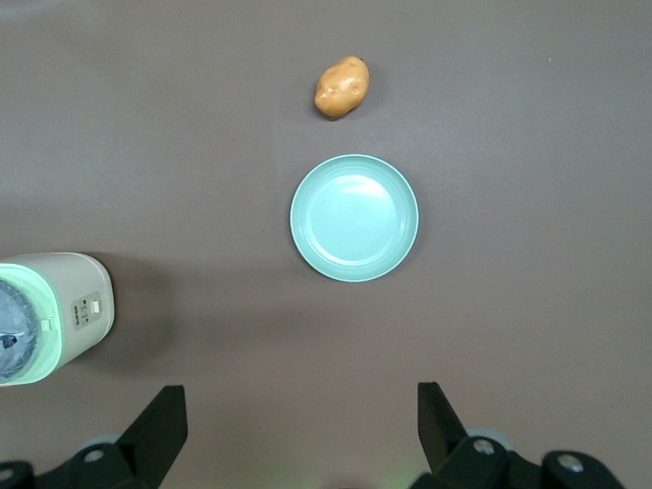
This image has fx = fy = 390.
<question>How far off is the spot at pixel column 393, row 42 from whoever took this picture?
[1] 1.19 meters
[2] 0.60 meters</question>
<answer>2</answer>
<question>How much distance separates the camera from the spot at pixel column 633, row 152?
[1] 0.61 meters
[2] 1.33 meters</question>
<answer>1</answer>
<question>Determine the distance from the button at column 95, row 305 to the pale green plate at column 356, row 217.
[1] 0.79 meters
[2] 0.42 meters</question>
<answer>2</answer>
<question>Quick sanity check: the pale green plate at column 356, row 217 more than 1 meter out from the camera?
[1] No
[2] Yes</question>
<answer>1</answer>
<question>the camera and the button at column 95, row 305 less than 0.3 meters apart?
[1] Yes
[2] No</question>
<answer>2</answer>
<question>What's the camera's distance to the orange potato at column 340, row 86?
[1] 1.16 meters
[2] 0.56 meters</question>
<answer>2</answer>
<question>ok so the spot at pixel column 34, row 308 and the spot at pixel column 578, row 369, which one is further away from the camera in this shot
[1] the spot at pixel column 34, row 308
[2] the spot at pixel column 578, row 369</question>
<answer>2</answer>
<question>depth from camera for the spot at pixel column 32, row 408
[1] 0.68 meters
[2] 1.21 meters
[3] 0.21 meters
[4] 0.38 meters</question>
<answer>1</answer>
